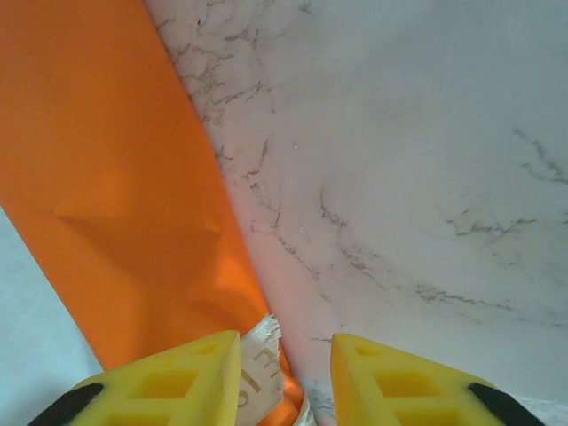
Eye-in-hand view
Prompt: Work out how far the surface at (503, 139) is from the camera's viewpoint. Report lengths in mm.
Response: 99 mm.

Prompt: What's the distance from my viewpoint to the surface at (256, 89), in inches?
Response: 6.7 in.

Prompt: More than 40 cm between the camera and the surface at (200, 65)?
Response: No.

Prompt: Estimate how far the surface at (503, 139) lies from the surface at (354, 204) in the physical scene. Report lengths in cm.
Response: 5.7 cm.

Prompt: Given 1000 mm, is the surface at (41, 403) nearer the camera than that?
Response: Yes.

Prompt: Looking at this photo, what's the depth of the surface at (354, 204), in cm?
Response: 14.2 cm.

